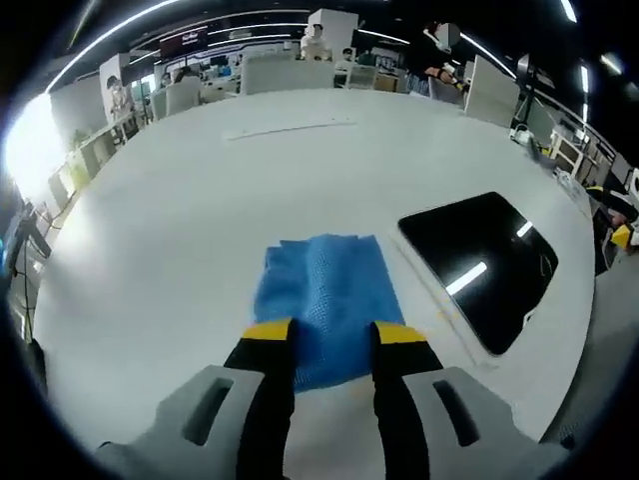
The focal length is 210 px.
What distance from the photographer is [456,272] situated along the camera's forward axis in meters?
0.162

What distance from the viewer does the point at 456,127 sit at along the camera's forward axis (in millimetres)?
559

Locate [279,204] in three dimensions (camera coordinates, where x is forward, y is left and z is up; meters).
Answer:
(0.223, 0.053, 0.034)

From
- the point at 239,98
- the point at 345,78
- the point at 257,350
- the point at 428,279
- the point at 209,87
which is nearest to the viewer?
the point at 257,350

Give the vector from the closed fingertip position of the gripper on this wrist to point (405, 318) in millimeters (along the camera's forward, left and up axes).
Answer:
(13, -58, -9)

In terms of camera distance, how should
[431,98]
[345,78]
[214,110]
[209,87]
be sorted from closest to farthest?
1. [214,110]
2. [431,98]
3. [209,87]
4. [345,78]

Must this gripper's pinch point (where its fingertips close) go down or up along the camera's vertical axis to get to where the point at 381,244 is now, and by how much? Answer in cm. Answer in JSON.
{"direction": "up", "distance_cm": 4.3}

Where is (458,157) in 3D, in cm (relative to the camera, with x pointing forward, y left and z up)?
(35.2, -26.6, 16.1)

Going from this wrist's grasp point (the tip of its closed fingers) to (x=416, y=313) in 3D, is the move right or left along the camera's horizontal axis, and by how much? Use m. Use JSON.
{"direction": "right", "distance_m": 0.068}

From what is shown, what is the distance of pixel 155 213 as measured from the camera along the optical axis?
21.3cm

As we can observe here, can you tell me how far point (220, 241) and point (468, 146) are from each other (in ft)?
1.877

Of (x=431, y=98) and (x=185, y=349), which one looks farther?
(x=431, y=98)

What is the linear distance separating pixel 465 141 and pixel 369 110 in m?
0.297

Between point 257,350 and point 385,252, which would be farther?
point 385,252

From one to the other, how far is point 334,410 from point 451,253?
0.165 meters

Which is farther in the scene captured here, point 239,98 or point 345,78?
point 345,78

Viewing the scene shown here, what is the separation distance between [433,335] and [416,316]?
2.0cm

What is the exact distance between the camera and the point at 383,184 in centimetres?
25.4

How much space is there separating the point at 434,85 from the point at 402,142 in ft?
4.122

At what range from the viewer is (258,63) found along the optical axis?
2.544 feet

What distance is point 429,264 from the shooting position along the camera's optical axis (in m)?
0.168

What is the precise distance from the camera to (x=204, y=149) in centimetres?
34.3

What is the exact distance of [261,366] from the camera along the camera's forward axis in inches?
2.72

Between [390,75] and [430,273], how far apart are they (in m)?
4.615

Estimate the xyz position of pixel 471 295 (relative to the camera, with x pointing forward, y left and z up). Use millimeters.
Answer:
(145, -122, -50)

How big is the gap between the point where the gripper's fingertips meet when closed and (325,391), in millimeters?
48

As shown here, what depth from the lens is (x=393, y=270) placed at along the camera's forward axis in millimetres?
167
